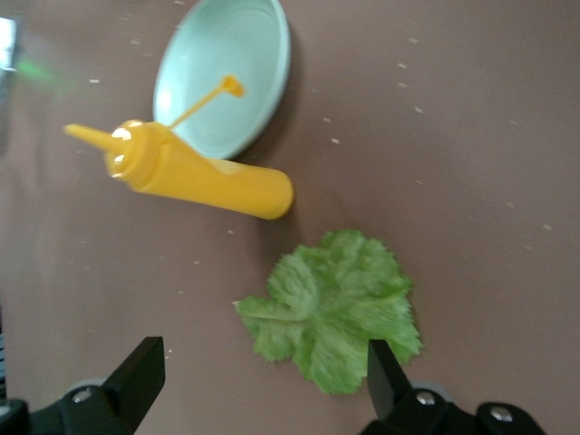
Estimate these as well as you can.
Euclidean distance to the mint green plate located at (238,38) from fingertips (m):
0.341
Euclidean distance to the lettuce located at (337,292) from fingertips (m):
0.117
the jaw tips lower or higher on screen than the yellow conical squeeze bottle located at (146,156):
lower
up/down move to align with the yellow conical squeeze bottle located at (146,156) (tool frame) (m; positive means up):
0.091
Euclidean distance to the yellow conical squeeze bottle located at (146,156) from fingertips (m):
0.127
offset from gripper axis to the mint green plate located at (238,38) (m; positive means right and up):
[-0.046, 0.231]
